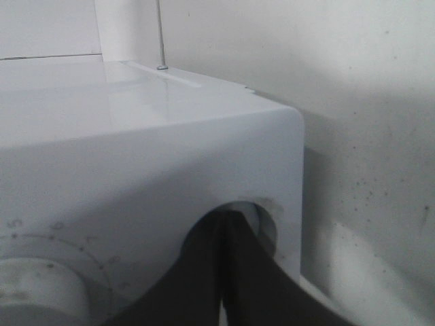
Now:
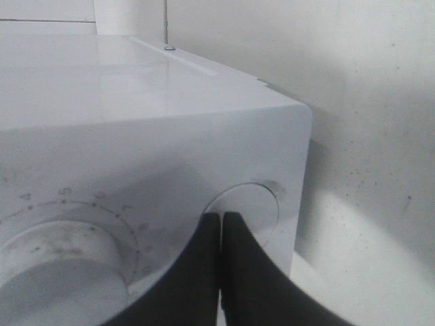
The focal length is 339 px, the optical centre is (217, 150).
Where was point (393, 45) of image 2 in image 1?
[388, 32]
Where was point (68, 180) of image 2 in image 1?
[17, 210]
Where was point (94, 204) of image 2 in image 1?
[51, 237]
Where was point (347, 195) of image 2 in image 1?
[355, 209]
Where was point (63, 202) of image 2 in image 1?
[14, 236]
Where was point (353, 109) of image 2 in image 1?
[352, 110]
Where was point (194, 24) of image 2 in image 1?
[187, 43]
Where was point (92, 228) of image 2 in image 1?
[49, 265]
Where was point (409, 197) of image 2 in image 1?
[426, 207]
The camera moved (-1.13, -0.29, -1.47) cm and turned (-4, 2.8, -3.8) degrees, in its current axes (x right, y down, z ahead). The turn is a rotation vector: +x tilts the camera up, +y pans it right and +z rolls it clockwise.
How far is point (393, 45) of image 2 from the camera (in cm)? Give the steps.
In image 1: (388, 32)
Lens distortion: small
With the camera's turn undone = (388, 32) rotated by (4, -2.8, 3.8) degrees = (380, 19)
Shift in y = 19 - 45 = -26 px
Pixels from centre = 19 - 150 = -131 px
Depth = (focal length * move down - pixels from centre * move ahead) / shift = (339 * (-0.29) - (-131) * (-1.47)) / (-26) = (-98.31 - 192.57) / (-26) = -290.88 / (-26) = 11.2 cm
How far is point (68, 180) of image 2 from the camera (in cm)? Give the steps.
In image 1: (17, 210)
Lens distortion: small
With the camera's turn undone = (17, 210) rotated by (4, -2.8, 3.8) degrees = (-7, 173)
Shift in x = -7 - 68 = -75 px
Pixels from centre = -7 - 217 = -224 px
Depth = (focal length * move right - pixels from centre * move ahead) / shift = (339 * (-1.13) - (-224) * (-1.47)) / (-75) = (-383.07 - 329.28) / (-75) = -712.35 / (-75) = 9.5 cm
